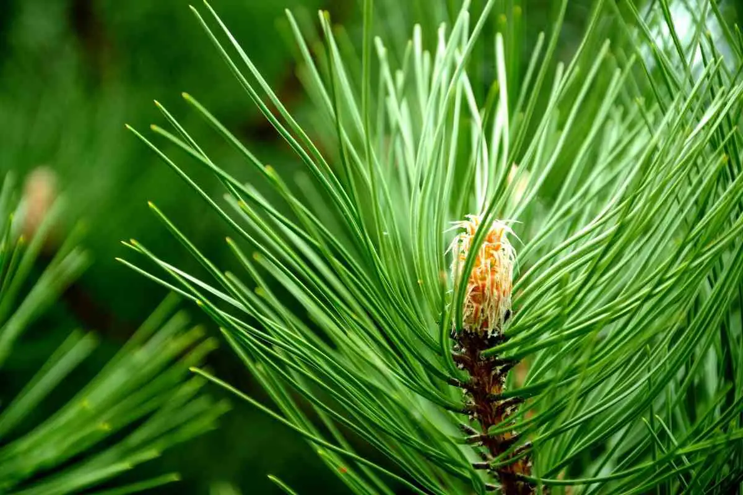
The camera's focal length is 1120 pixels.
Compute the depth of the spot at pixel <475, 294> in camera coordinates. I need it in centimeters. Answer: 25.5
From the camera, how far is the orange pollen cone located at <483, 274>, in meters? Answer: 0.256
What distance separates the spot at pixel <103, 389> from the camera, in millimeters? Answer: 312
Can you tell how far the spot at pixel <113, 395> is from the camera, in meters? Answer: 0.310
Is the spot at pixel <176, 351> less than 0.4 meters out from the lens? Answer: yes
